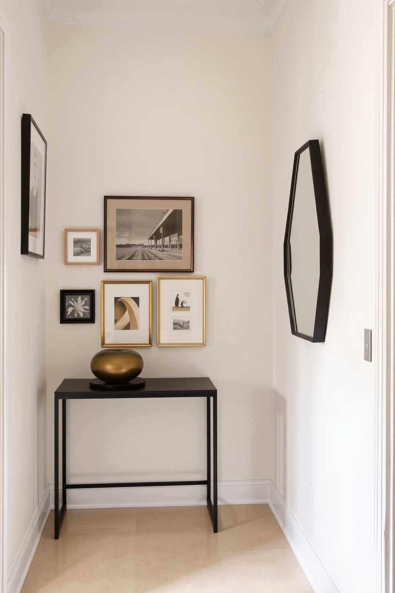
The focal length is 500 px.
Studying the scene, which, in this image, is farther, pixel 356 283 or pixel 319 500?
pixel 319 500

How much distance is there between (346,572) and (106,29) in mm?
2971

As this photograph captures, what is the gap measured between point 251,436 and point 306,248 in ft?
4.31

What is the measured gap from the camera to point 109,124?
2897mm

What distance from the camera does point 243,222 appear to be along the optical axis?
2.96 m

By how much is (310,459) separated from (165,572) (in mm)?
840

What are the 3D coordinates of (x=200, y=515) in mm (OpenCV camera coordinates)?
(16, 1249, 2825)

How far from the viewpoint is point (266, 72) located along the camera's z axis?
9.72 feet

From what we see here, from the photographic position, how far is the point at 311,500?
7.35 feet

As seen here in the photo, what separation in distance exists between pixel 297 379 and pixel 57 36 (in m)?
2.34

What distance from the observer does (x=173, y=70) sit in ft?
9.57

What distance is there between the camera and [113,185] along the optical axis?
9.52ft

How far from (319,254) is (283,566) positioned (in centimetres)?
147

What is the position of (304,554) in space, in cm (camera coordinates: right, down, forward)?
(50, 120, 231)

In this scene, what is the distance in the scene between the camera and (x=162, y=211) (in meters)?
2.91

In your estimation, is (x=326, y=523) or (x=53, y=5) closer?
(x=326, y=523)

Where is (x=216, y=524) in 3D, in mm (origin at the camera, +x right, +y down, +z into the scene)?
(104, 1217, 2636)

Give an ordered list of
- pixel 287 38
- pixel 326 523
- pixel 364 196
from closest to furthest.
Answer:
pixel 364 196
pixel 326 523
pixel 287 38

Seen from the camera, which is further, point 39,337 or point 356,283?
point 39,337

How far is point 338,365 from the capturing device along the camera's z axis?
1.93 m

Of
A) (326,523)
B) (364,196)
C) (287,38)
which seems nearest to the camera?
(364,196)

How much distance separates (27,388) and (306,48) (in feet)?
6.87

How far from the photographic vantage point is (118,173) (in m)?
2.90
